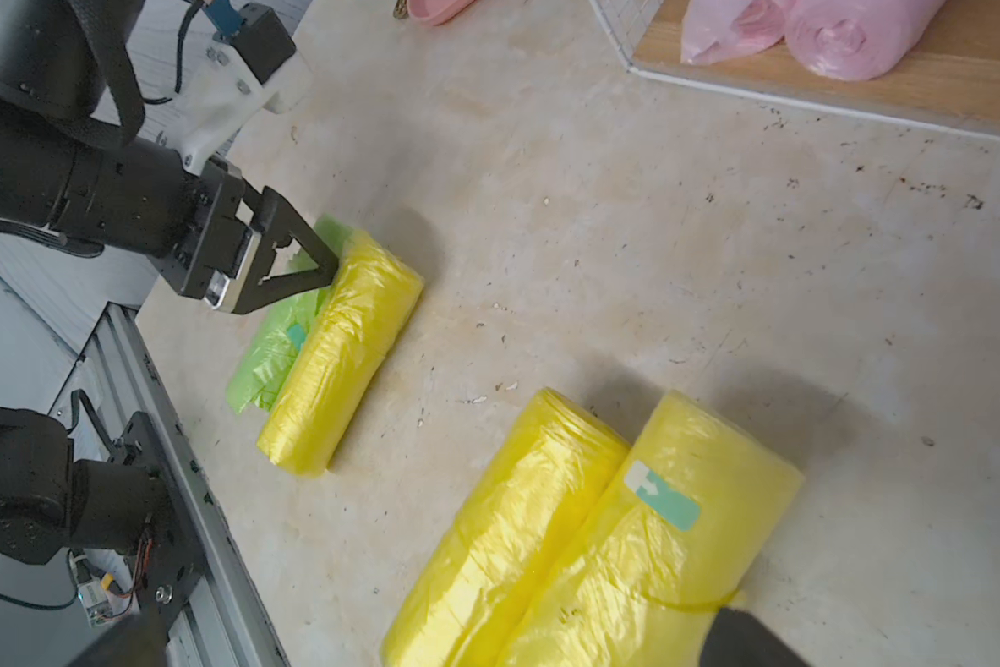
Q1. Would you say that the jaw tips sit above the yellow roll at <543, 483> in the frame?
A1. No.

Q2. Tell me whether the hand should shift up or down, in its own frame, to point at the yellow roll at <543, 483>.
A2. Down.

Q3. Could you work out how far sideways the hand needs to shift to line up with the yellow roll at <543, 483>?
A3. Right 40 millimetres.

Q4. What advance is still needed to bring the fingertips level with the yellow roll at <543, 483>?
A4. 112 millimetres.

